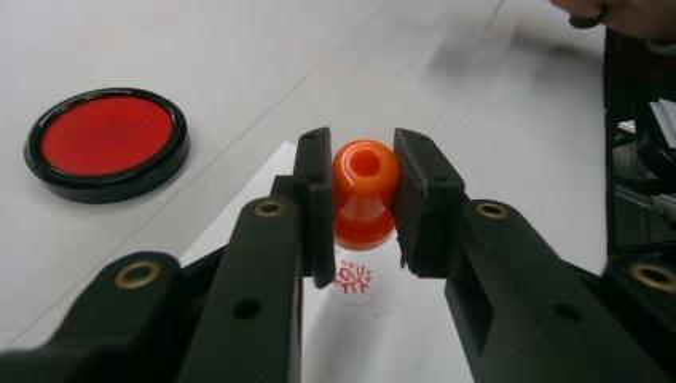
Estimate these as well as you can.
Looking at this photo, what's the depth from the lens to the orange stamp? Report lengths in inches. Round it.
about 3 in
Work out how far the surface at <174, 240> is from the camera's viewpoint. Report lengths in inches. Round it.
about 6 in
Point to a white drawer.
not visible
